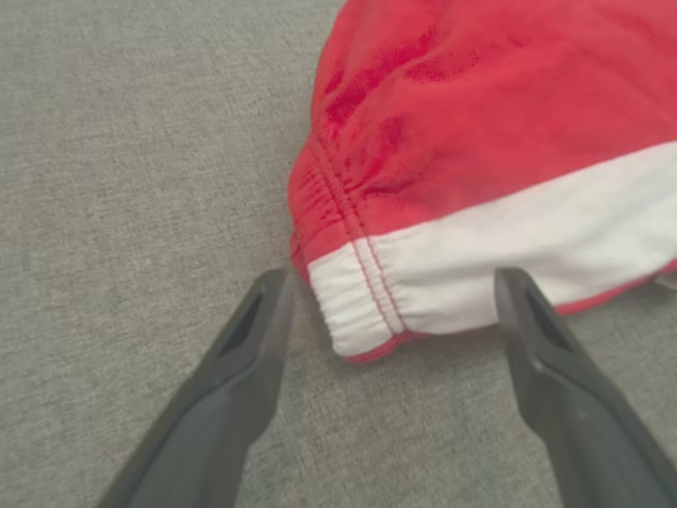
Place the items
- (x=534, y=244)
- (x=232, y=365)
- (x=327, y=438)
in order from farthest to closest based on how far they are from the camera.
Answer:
(x=327, y=438) > (x=534, y=244) > (x=232, y=365)

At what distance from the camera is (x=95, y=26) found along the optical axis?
0.715 ft

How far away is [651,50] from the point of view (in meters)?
0.130

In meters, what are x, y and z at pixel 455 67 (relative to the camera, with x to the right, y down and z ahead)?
(0.028, -0.045, 0.119)

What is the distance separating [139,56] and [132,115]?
36 mm

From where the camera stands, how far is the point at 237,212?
6.55 inches

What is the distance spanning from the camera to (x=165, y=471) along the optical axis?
67 mm

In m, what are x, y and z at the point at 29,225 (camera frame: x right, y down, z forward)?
(-0.088, -0.008, 0.157)

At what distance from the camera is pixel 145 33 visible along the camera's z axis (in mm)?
217

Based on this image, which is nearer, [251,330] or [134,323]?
[251,330]

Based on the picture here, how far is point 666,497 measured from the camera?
5.6 centimetres

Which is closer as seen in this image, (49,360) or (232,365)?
(232,365)

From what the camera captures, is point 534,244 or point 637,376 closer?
point 534,244

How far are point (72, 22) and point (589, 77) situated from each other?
0.204 meters

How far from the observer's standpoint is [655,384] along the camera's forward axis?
0.488 ft

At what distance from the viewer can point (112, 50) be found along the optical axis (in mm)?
209

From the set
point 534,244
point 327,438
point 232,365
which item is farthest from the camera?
point 327,438

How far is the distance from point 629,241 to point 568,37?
52 millimetres

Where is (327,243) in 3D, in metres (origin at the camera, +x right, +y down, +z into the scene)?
(-0.002, -0.003, 0.121)

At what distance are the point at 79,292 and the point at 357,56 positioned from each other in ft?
0.319

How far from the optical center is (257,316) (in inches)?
3.67

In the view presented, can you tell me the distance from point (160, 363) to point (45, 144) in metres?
0.088

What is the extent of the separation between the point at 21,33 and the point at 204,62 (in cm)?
7.2
